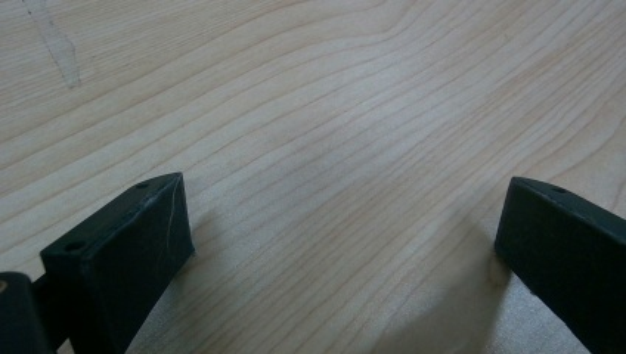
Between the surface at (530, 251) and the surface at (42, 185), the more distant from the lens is the surface at (42, 185).
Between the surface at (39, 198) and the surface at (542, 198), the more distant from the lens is the surface at (39, 198).
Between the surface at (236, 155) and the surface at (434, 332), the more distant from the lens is the surface at (236, 155).
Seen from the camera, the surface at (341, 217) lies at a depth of 9.9 cm.
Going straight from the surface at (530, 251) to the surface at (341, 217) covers 4.9 cm.
